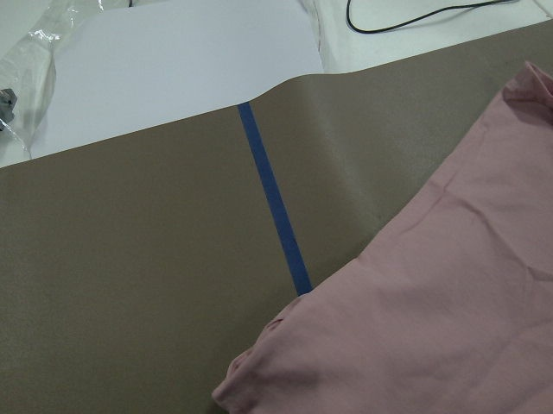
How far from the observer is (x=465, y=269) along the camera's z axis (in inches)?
9.74

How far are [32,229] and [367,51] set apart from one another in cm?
41.7

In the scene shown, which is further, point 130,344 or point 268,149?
point 268,149

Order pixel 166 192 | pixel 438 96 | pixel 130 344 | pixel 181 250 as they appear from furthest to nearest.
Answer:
1. pixel 438 96
2. pixel 166 192
3. pixel 181 250
4. pixel 130 344

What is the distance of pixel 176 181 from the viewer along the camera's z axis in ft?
0.981

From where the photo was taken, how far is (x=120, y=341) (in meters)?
0.245

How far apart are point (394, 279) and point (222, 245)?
0.113 m

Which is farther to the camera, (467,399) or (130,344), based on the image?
(130,344)

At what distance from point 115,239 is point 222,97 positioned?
243 millimetres

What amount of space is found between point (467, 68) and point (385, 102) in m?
0.077

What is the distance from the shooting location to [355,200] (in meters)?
0.277

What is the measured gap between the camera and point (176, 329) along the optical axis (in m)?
0.245

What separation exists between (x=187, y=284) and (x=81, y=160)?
0.142 m

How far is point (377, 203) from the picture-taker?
0.903 feet

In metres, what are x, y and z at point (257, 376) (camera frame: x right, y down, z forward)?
(-0.011, 0.095, 0.228)

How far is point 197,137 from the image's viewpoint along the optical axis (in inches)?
12.50

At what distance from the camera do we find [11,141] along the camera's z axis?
47.0 centimetres

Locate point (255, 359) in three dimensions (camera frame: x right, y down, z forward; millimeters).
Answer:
(-12, 86, 231)

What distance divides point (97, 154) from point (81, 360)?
0.515 ft

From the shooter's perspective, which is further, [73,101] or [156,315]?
[73,101]

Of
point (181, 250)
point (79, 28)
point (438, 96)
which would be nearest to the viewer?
point (181, 250)

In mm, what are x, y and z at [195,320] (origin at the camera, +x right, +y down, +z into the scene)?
(-50, 68, 247)

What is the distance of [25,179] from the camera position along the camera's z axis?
312 mm
